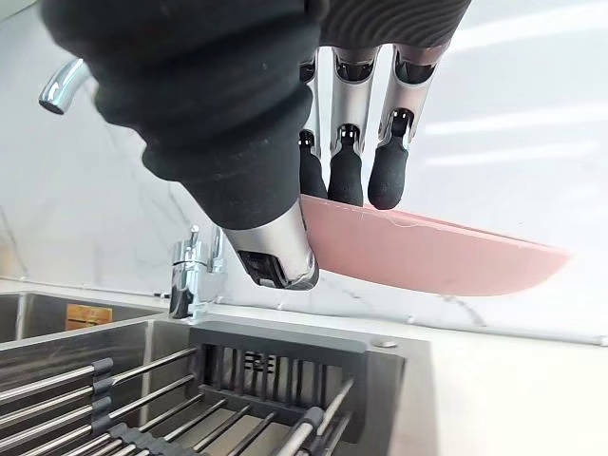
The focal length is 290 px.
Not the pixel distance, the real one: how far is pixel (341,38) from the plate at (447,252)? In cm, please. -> 7 centimeters
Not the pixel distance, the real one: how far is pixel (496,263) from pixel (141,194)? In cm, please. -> 64 centimeters
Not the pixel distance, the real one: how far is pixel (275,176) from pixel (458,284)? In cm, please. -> 8 centimeters
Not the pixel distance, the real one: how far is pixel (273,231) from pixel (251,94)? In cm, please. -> 3 centimeters
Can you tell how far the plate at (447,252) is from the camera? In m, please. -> 0.09 meters
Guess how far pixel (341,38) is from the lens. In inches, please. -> 2 inches
